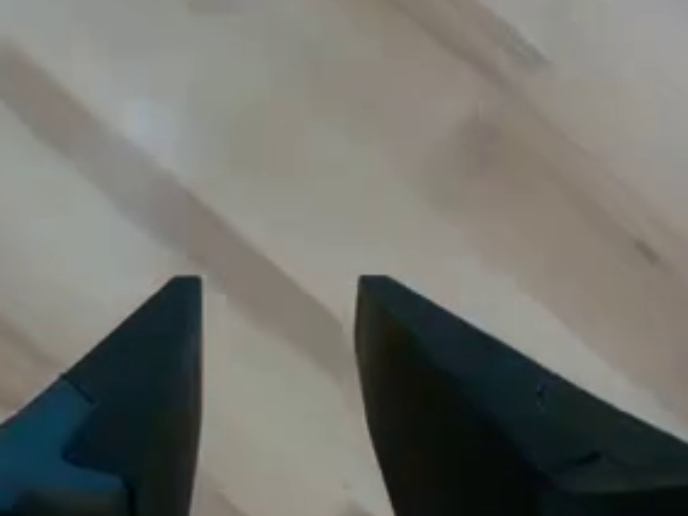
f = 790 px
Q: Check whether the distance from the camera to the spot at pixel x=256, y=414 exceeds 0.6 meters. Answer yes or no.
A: No
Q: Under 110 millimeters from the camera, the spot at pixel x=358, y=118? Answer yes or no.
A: No
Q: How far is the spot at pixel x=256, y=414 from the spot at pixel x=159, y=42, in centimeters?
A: Roughly 12.5 centimeters
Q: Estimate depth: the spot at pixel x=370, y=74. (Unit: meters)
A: Roughly 0.242 meters
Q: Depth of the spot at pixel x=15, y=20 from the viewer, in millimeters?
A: Roughly 233 millimeters
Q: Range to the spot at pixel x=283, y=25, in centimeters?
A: Roughly 23.7 centimeters
